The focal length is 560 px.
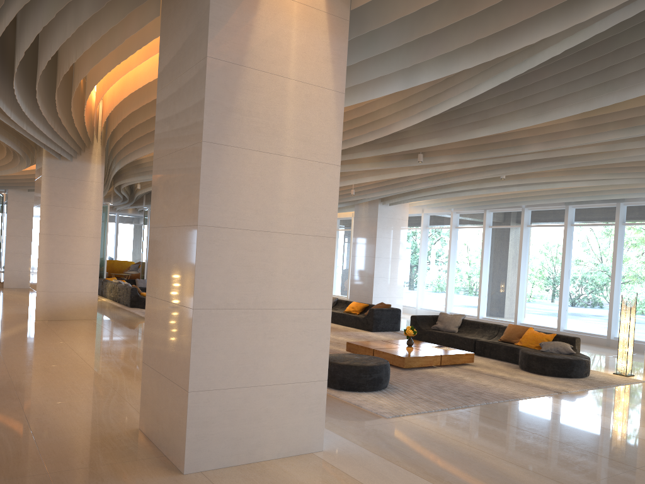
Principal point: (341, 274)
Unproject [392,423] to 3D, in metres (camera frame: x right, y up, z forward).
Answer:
(0.54, -1.58, 5.91)

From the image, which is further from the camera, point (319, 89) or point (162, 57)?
point (162, 57)

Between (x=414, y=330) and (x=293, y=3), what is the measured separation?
6.59 metres

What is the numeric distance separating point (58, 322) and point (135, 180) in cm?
473

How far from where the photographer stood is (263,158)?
4433 mm

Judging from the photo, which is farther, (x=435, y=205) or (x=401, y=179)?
(x=435, y=205)

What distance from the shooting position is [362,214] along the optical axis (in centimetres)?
1790

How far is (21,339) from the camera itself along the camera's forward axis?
956cm

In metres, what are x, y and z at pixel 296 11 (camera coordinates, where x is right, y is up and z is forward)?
(-0.36, 2.13, 4.53)

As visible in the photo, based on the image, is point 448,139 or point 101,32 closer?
point 101,32

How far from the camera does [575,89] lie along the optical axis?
6057 mm

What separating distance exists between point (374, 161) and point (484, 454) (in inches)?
263

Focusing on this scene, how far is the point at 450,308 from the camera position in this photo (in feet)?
59.6

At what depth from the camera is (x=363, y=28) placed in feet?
16.7

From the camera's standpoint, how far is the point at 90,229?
12612mm

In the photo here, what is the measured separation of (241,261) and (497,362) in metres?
7.02

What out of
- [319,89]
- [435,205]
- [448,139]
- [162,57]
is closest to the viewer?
[319,89]

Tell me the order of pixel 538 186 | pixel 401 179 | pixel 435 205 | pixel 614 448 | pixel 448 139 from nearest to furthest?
pixel 614 448 < pixel 448 139 < pixel 538 186 < pixel 401 179 < pixel 435 205

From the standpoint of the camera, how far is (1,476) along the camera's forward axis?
398cm

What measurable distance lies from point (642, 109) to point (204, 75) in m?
5.39

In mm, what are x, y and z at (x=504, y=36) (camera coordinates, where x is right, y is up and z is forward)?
(1375, 2009, 4730)

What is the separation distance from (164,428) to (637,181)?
9.76 meters

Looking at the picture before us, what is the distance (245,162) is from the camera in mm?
4351
